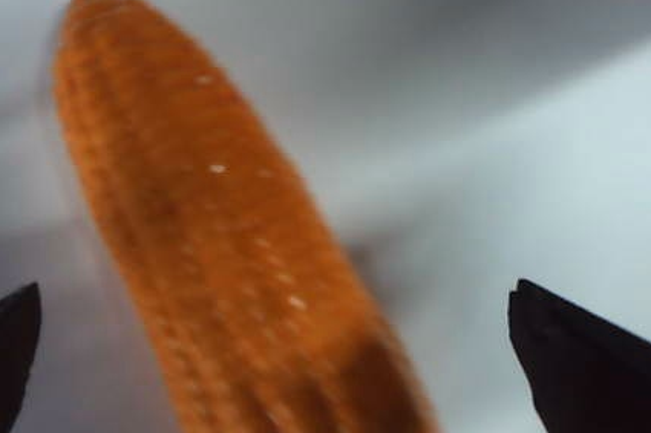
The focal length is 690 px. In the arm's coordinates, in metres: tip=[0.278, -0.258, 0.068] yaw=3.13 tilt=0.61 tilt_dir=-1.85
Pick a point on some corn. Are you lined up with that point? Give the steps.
Corn: at (236, 289)
Spot straight below the gripper: (277, 306)
Error right in the image ≈ -0.009 m
Error up in the image ≈ 0.003 m
Image right, in the arm's axes = (cos(yaw), sin(yaw)) = (cos(3.13), sin(3.13)) = (-1.000, 0.012)
Image up, in the arm's axes = (-sin(yaw), cos(yaw)) = (-0.012, -1.000)
Move = error right × image right + error up × image up = -0.009 × (-1.000, 0.012) + 0.003 × (-0.012, -1.000) = (0.009, -0.003) m
Goal = tip + move = (0.278, -0.258) + (0.009, -0.003) = (0.287, -0.261) m
Distance to move = √(0.009² + (-0.003)²) = 0.009 m
Lined up (within 0.02 m)? 0.009 < 0.02, so yes
